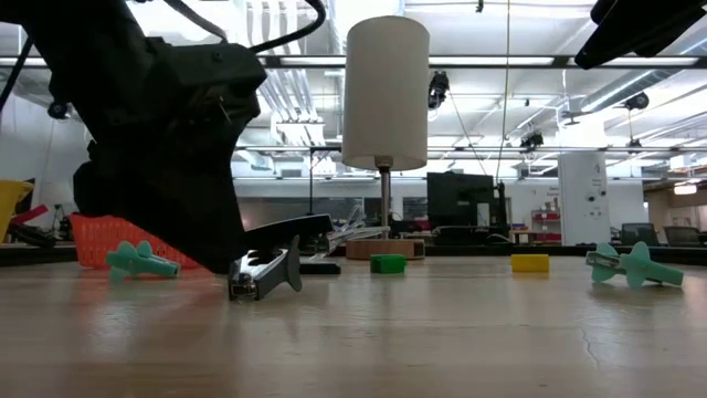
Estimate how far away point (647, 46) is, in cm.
28.9
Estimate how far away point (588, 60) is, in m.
0.227
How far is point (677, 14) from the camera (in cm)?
19.8
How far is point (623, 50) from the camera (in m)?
0.223
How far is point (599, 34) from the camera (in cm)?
21.1
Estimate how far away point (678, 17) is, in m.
0.220
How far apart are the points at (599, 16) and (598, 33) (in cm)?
12.1
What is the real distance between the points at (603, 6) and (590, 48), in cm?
11.7
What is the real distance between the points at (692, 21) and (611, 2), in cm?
8.7
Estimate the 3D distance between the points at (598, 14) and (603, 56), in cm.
10.9
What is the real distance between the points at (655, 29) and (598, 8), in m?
0.084
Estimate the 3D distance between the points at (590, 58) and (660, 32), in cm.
4.1
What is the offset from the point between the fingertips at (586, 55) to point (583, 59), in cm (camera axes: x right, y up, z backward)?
0.2, 0.0, -0.5
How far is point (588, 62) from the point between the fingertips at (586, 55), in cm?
0.7
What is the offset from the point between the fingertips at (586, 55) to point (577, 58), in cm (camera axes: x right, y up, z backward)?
-0.1, 0.1, -0.6
